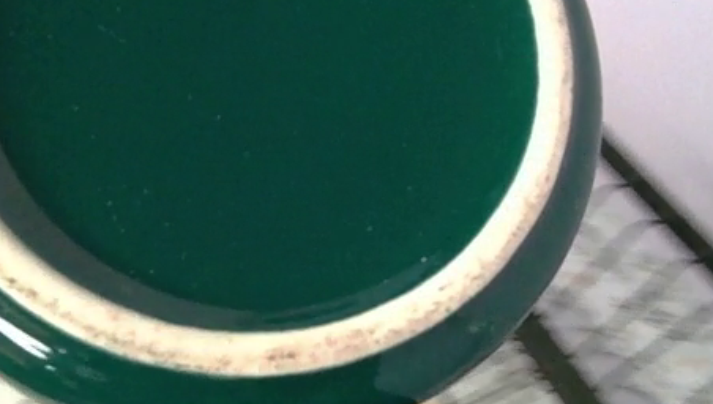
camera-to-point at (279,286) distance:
7.0 cm
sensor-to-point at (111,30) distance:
7.6 cm
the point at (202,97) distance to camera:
7.6 cm
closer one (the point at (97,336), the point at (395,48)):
the point at (97,336)
